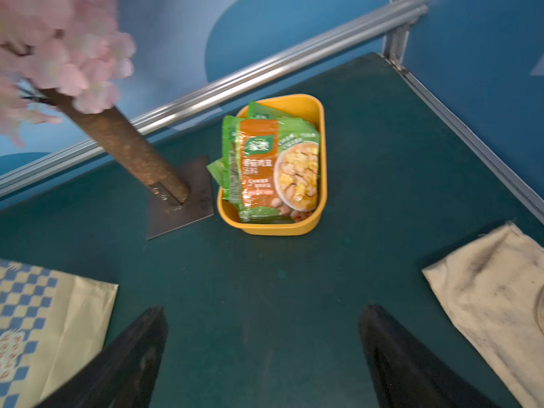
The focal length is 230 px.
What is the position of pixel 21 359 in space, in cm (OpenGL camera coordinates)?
(-29.6, -17.0, -26.1)

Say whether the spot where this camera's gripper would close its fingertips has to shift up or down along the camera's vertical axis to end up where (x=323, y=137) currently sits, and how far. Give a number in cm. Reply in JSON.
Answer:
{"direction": "up", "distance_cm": 14.3}

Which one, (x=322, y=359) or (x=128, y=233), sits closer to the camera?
(x=322, y=359)

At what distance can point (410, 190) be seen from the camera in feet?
1.183

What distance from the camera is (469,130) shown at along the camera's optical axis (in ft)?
1.306

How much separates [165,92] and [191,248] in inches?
12.93

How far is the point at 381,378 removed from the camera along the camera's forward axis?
0.285 ft

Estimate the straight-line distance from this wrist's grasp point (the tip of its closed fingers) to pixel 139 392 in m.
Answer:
0.048

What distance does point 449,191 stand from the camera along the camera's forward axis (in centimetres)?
34.8

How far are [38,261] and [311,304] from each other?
1.921ft

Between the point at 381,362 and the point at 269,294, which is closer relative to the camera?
the point at 381,362

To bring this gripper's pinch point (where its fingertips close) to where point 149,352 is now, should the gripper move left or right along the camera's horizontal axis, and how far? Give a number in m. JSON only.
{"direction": "left", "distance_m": 0.042}

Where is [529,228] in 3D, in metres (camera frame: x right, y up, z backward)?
(0.320, -0.028, -0.308)

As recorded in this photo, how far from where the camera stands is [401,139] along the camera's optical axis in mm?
403

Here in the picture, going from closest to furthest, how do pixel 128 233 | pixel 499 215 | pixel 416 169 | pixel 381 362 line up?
pixel 381 362, pixel 499 215, pixel 416 169, pixel 128 233

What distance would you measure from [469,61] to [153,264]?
2.040 ft

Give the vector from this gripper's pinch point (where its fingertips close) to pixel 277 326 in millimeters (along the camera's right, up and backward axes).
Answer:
(11, -107, -221)

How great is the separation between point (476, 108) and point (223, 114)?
48.3 cm

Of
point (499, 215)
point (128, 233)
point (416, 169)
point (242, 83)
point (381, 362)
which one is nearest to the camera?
point (381, 362)

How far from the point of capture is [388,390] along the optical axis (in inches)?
3.31

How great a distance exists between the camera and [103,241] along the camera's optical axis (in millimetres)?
456

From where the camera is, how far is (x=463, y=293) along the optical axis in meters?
0.283

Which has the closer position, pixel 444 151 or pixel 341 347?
pixel 341 347

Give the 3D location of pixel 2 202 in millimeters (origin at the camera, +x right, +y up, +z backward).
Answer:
(-738, 4, -579)

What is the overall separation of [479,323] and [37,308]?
0.528 meters

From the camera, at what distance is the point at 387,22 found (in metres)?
0.431

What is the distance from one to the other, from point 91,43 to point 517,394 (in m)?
0.502
